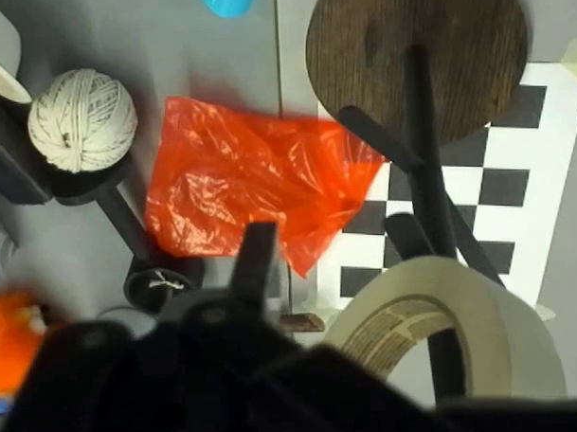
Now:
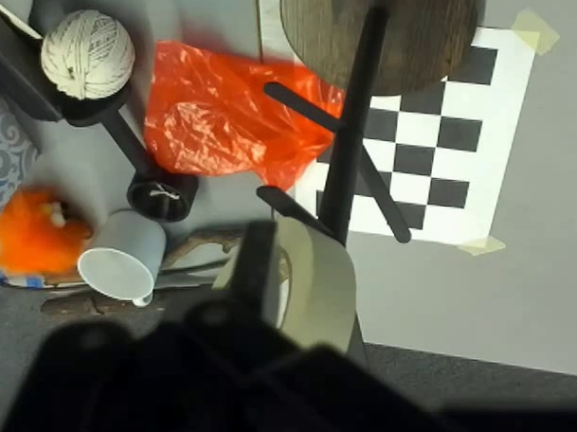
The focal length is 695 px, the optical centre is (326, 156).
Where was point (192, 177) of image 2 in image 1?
[199, 261]
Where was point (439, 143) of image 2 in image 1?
[481, 200]
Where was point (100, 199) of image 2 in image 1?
[88, 298]
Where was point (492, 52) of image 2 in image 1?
[540, 90]
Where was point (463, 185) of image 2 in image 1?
[508, 246]
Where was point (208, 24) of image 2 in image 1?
[222, 78]
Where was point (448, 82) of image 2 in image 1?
[492, 128]
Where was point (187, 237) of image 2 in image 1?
hidden
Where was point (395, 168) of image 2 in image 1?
hidden
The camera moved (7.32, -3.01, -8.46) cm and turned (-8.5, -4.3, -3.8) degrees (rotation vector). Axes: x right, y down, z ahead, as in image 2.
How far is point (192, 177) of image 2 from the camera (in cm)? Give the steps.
In image 1: (199, 261)
Lens distortion: small
With the camera's turn undone = (199, 261) rotated by (8.5, 4.3, 3.8) degrees = (250, 150)
Shift in x = 250 - 192 = 58 px
Pixels from centre = 250 - 326 = -76 px
Depth = (focal length * move right - pixels from centre * move ahead) / shift = (695 * 7.32 - (-76) * (-8.46)) / 58 = (5087.4 - 642.96) / 58 = 4444.44 / 58 = 76.6 cm
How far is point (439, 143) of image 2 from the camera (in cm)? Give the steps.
In image 1: (481, 200)
Lens distortion: small
With the camera's turn undone = (481, 200) rotated by (8.5, 4.3, 3.8) degrees = (537, 109)
Shift in x = 537 - 439 = 98 px
Pixels from centre = 537 - 326 = 211 px
Depth = (focal length * move right - pixels from centre * move ahead) / shift = (695 * 7.32 - 211 * (-8.46)) / 98 = (5087.4 - (-1785.06)) / 98 = 6872.46 / 98 = 70.1 cm
